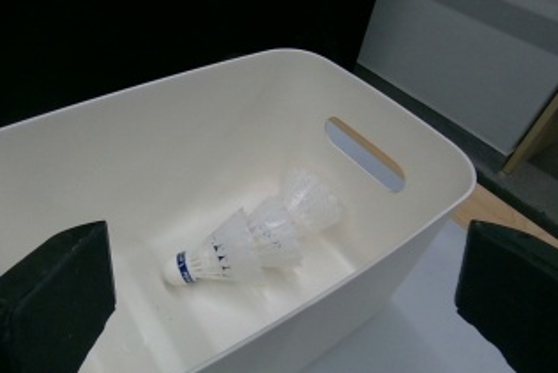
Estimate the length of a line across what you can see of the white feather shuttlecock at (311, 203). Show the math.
Actual size ≈ 5.6 cm
Opposite edges: (293, 169), (324, 227)
Size in the image = √((324 − 293)² + (227 − 169)²) = 66 px
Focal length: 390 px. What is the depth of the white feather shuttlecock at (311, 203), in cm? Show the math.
Distance = focal length × actual size ÷ size in the image = 390 × 5.6 ÷ 66 = 33.1 cm
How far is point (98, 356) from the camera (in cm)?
27.1
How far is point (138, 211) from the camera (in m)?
0.313
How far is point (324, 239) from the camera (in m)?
0.346
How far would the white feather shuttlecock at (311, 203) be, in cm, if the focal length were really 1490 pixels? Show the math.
Distance = focal length × actual size ÷ size in the image = 1490 × 5.6 ÷ 66 = 126.4 cm
